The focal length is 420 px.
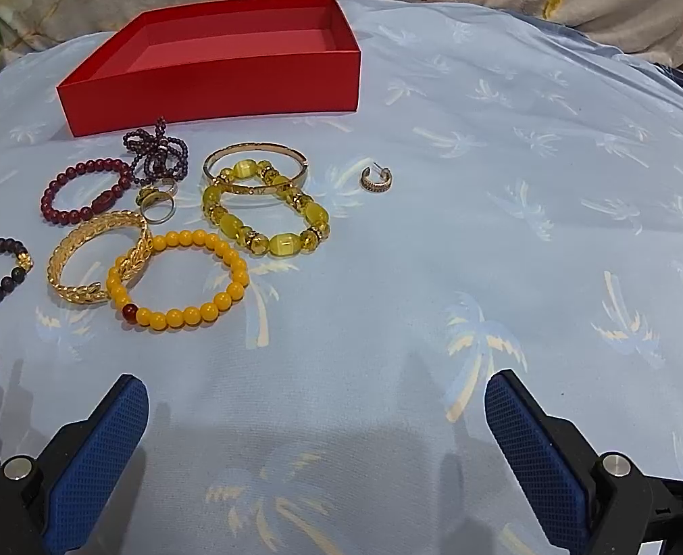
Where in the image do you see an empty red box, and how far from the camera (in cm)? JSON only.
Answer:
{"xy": [214, 79], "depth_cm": 26.5}

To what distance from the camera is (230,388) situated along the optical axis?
145 millimetres

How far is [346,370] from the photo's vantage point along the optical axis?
0.152 metres

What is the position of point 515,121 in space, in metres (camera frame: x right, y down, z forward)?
(0.144, -0.126, 0.306)

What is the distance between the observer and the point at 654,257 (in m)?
0.201

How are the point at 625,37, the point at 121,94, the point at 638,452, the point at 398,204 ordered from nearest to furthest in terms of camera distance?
the point at 638,452
the point at 398,204
the point at 121,94
the point at 625,37

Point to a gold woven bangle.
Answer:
(99, 258)

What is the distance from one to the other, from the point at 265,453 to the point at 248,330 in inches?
2.03

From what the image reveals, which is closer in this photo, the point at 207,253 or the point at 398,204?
the point at 207,253

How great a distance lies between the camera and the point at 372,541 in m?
0.110

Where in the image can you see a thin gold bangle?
(257, 146)

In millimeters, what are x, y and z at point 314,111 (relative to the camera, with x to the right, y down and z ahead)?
(-19, -124, 296)

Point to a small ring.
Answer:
(376, 178)

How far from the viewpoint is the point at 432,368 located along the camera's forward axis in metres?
0.153

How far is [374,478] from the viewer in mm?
125

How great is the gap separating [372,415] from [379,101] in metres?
0.255

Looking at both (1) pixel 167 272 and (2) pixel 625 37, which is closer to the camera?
(1) pixel 167 272

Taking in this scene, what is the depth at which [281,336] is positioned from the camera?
16.2 cm

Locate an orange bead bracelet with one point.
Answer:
[178, 280]

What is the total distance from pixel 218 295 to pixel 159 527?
0.312 ft

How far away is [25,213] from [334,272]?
0.204 metres

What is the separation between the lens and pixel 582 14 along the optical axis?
49.7 centimetres

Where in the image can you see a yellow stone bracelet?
(266, 209)
